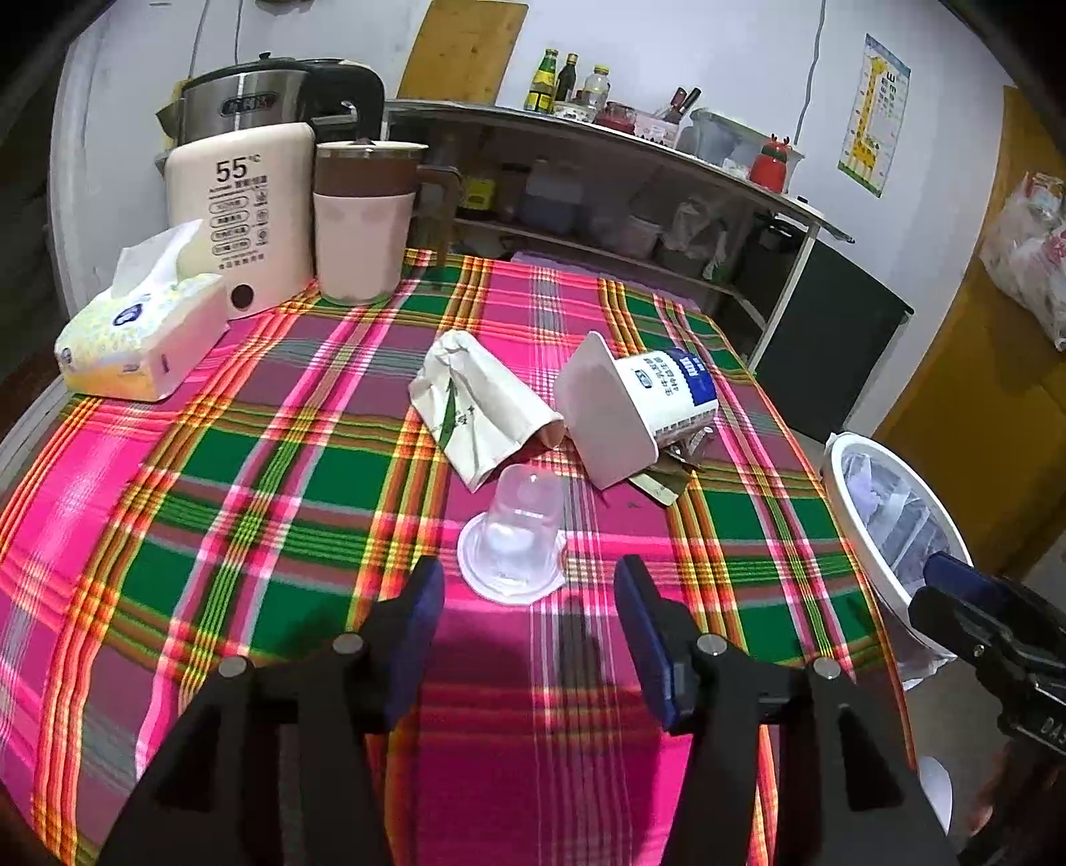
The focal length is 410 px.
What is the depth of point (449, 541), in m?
0.17
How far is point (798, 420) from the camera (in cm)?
128.6
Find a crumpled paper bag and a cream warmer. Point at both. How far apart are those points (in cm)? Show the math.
Crumpled paper bag: at (480, 407), depth ≈ 19.5 cm
Cream warmer: at (247, 207), depth ≈ 20.9 cm
Difference in the image plane ≈ 24.6 cm
Depth difference = 20.9 - 19.5 = 1.4 cm
Straight-line distance = √(difference in the image plane² + depth difference²) = √(24.6² + 1.4²) = 24.6 cm
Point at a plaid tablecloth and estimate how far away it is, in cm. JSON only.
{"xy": [267, 480], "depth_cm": 16.6}
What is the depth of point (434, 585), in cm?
10.8
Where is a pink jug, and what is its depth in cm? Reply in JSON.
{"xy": [364, 220], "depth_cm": 24.9}
